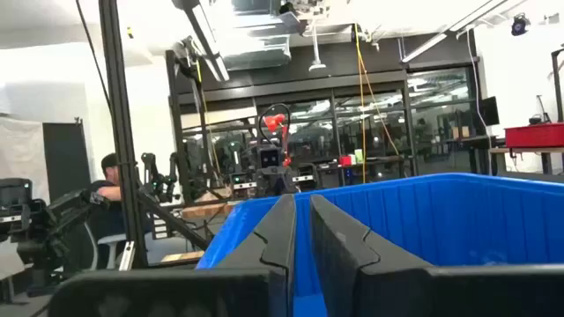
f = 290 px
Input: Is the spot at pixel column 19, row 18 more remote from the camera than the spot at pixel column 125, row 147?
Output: Yes.
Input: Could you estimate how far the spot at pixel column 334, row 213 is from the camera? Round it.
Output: 9 centimeters.
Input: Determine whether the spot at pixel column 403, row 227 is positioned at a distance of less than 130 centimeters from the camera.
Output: Yes.
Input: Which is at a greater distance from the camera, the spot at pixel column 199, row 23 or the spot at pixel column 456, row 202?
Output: The spot at pixel column 199, row 23.
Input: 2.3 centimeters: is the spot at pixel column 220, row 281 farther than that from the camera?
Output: Yes.
